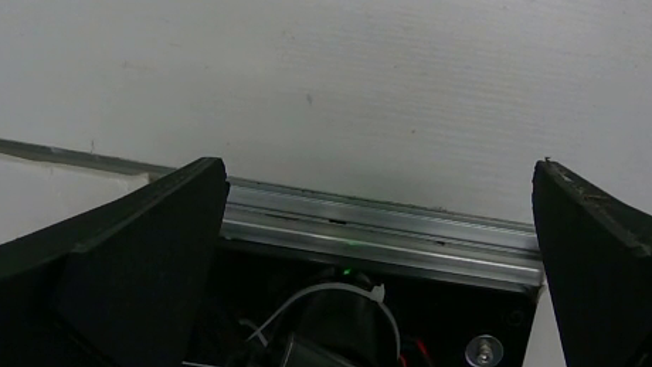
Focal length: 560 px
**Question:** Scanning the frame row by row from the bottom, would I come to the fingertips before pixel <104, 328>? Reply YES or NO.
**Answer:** NO

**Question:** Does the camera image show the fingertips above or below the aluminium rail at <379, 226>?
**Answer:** above

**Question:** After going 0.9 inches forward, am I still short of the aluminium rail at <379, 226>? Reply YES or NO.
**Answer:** YES

